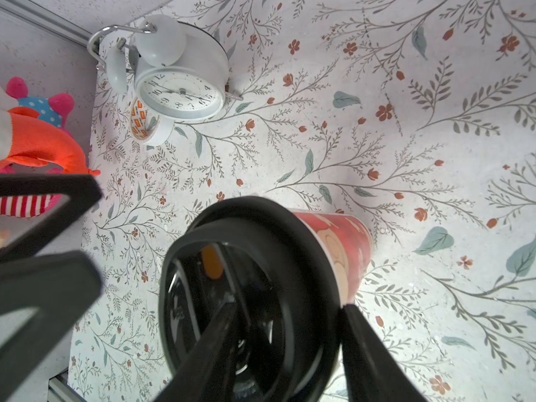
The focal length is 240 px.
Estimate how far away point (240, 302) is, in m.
0.09
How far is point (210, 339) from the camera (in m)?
0.07
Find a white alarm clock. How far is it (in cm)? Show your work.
Pixel: (178, 60)
Opposite edges: (113, 87), (223, 49)
Size in pixels = √((223 - 113)² + (87 - 49)²) = 116 px
Physical size ≈ 13.1 cm
Distance = focal length × physical size / size in pixels = 240 × 13.1 / 116 = 27.1 cm
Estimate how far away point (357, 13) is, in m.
0.27
